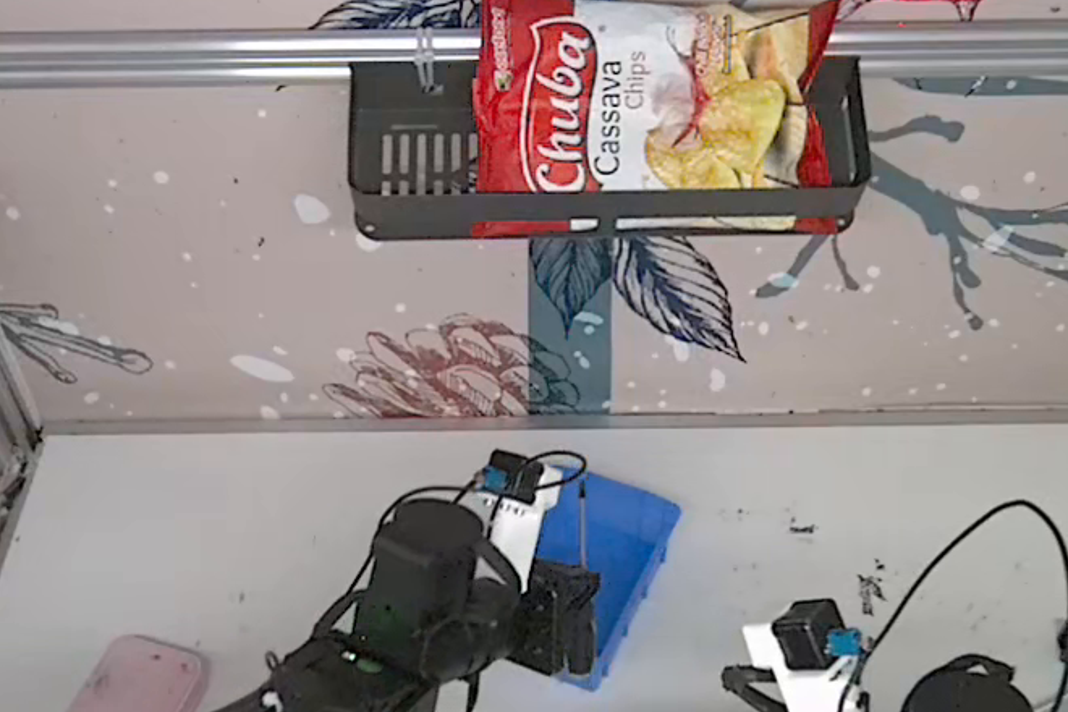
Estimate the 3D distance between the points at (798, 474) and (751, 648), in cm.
59.0
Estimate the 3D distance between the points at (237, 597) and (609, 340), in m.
0.453
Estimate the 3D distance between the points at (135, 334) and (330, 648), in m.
0.631
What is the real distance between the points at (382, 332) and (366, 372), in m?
0.050
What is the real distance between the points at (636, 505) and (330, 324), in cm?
36.3
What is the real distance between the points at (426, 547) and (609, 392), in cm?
60.7
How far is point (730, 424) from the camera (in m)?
1.262
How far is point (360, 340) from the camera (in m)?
1.206
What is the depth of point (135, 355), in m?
1.214
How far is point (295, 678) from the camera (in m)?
0.657
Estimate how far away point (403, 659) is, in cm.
71.6
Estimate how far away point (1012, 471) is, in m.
1.208
